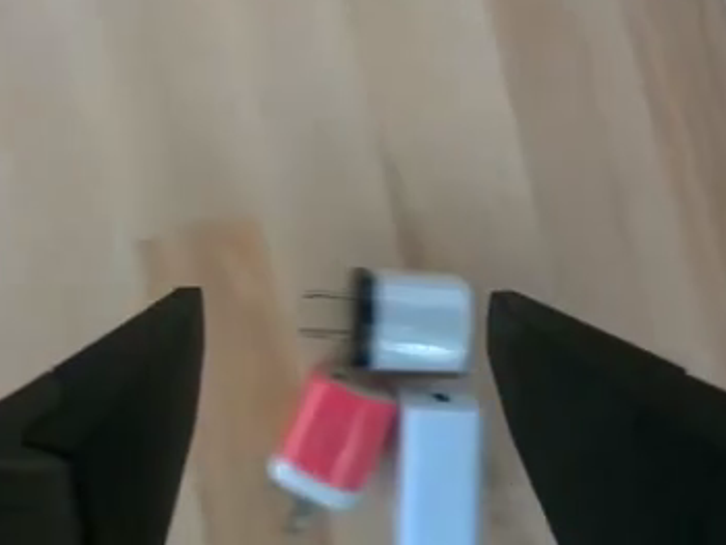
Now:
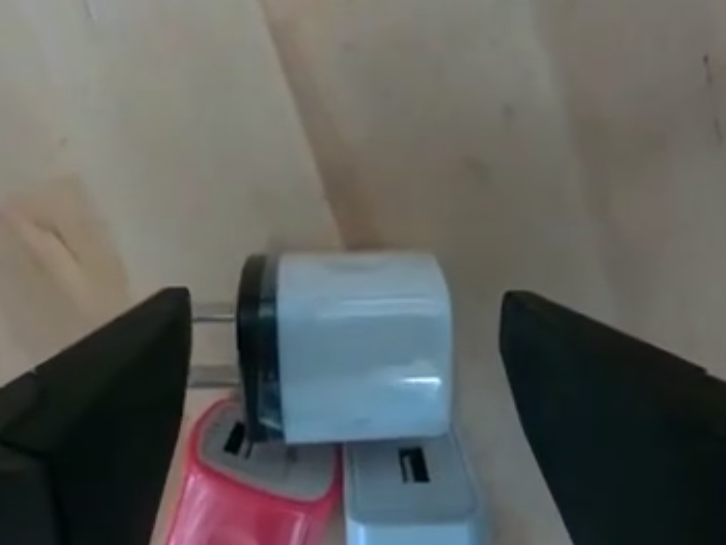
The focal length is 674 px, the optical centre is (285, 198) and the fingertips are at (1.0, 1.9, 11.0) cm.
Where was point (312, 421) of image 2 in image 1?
[391, 358]
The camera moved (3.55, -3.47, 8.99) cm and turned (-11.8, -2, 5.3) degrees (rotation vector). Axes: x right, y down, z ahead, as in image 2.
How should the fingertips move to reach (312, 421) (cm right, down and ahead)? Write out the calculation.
Match in image 1: (391, 358)
Lens distortion: small
Corrected for the turn = (391, 358) rotated by (11.8, 2, -5.3) degrees = (420, 206)
Parallax in y = 206 - 421 = -215 px
Pixels from centre = 206 - 198 = 8 px
Depth = (focal length * move down - pixels from centre * move ahead) / parallax = (674 * (-3.47) - 8 * 8.99) / (-215) = (-2338.78 - 71.92) / (-215) = -2410.7 / (-215) = 11.2 cm
Right of the camera = (x - centre x) * depth / focal length = (312 - 285) * 11.2 / 674 = 0.4 cm
Down from the camera = (y - centre y) * depth / focal length = (421 - 198) * 11.2 / 674 = 3.7 cm
From the fingertips = (right, down, depth) - fingertips = (0.4, 3.7, 11.2) - (1.0, 1.9, 11.0) = (-0.6, 1.8, 0.2) cm
Between the fingers? maybe
